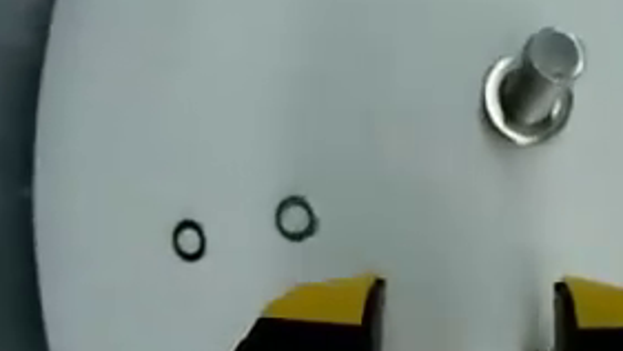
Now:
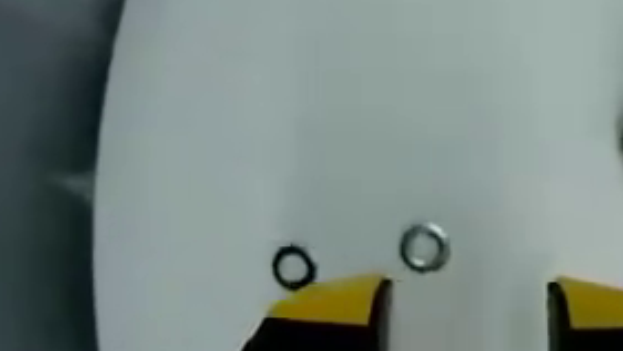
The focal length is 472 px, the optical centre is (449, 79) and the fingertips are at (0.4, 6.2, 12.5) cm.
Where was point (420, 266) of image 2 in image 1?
[292, 234]
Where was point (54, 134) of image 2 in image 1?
[5, 142]
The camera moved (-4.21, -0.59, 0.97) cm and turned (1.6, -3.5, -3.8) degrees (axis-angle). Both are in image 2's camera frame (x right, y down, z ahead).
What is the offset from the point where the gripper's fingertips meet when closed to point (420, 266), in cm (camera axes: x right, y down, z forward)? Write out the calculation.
Match in image 1: (292, 234)
Lens distortion: too large to triangulate
Estimated depth ≈ 16.8 cm
Right of the camera ≈ -1.1 cm
Down from the camera ≈ 7.1 cm
Offset = (right, down, depth) - fingertips = (-1.1, 7.1, 16.8) - (0.4, 6.2, 12.5) = (-1.5, 0.9, 4.3) cm
Between the fingers? no
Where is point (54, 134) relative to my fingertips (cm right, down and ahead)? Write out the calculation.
Match in image 1: (5, 142)
Lens distortion: too large to triangulate
Estimated depth ≈ 17.6 cm
Right of the camera ≈ -20.2 cm
Down from the camera ≈ 2.8 cm
Offset = (right, down, depth) - fingertips = (-20.2, 2.8, 17.6) - (0.4, 6.2, 12.5) = (-20.6, -3.4, 5.1) cm
Between the fingers? no
